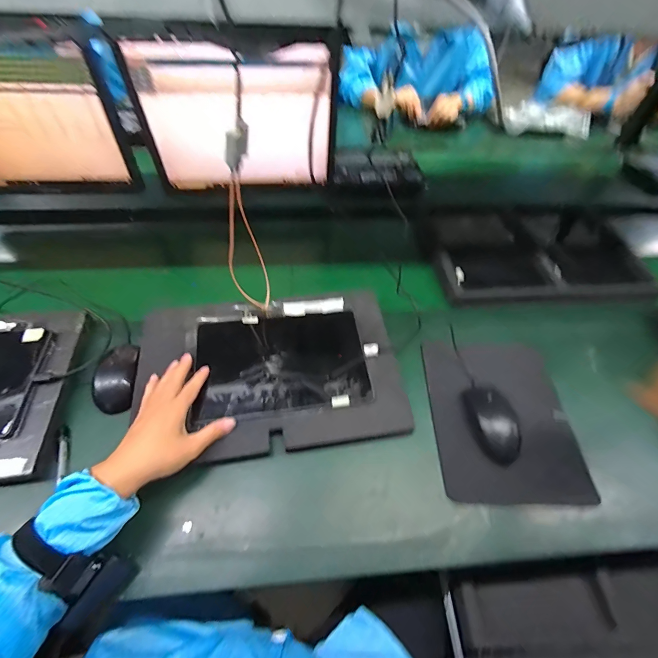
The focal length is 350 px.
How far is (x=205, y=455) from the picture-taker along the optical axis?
454 mm

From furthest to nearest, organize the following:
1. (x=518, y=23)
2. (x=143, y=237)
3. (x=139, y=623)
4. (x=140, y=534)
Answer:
1. (x=143, y=237)
2. (x=139, y=623)
3. (x=140, y=534)
4. (x=518, y=23)

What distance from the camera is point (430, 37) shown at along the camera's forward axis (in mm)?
1148

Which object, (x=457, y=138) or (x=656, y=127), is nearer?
(x=457, y=138)

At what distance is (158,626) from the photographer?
48.3 cm

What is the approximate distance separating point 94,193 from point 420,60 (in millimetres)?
1130

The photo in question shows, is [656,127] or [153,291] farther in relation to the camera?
[656,127]

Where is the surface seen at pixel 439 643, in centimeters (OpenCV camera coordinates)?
(16.3, 46.4, 51.4)

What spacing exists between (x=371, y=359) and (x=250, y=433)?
21.0cm

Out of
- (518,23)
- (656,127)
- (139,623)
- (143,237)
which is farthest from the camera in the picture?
(656,127)

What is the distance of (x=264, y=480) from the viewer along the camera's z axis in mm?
455

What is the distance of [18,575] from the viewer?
1.010 feet

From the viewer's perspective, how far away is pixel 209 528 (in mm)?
422

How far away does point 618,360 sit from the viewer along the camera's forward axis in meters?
0.581

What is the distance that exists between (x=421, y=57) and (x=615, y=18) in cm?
104.6

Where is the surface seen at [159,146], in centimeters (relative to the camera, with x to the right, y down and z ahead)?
(-32.4, -34.7, 66.4)

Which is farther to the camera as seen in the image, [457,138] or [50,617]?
[457,138]

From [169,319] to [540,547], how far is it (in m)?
0.606

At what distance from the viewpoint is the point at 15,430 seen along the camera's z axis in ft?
1.455

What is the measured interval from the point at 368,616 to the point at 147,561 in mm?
341

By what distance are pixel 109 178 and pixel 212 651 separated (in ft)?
2.713

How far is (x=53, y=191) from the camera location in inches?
28.37

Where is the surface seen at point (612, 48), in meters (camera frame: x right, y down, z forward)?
(0.946, -0.936, 1.162)
